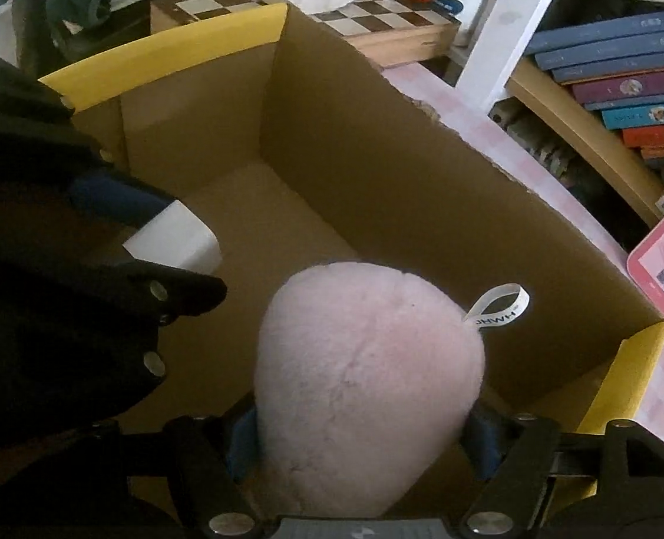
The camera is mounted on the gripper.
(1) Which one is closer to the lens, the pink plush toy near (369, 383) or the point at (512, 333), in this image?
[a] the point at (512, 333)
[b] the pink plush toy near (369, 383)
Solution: [b]
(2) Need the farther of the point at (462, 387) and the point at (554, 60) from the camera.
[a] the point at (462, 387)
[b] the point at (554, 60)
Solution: [b]
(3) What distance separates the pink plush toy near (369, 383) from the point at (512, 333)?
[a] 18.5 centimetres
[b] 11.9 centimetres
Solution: [b]
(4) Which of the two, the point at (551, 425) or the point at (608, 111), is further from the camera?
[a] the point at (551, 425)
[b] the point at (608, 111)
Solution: [b]
